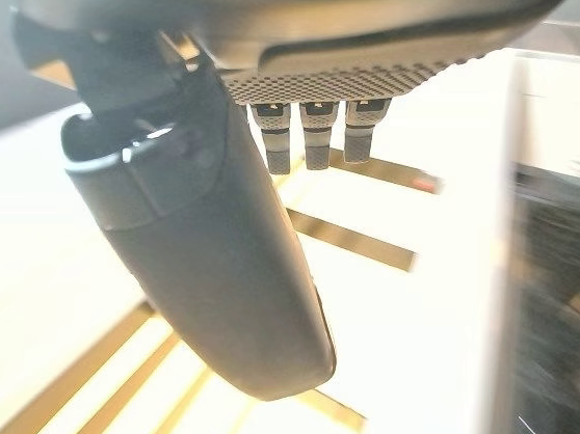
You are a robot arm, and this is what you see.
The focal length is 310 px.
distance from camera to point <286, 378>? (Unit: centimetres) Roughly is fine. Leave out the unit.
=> 9
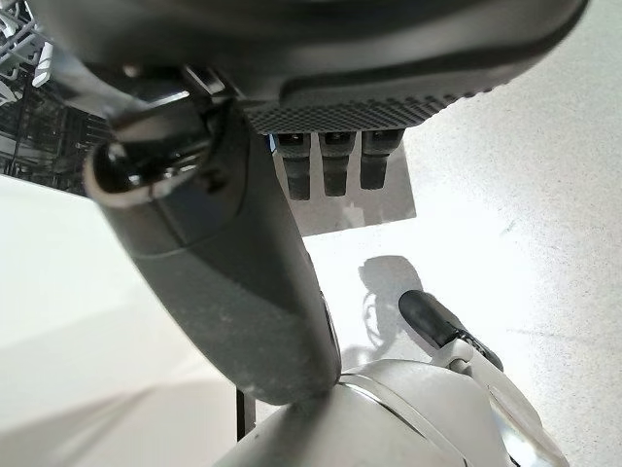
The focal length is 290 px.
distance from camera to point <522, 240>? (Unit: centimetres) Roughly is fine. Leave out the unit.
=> 55
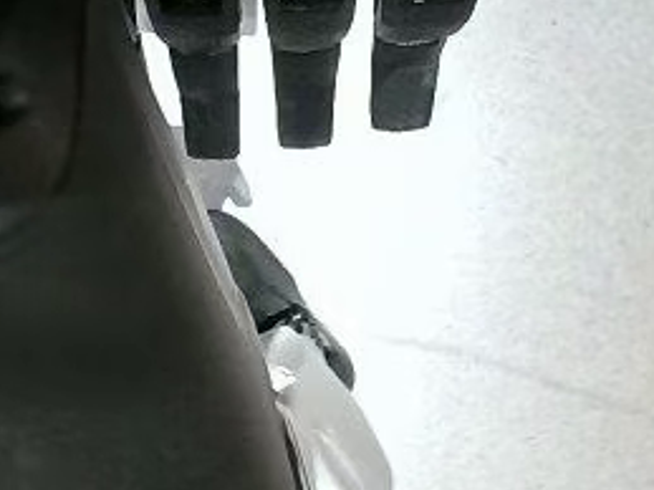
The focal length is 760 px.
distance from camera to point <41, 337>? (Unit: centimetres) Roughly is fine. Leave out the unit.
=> 6
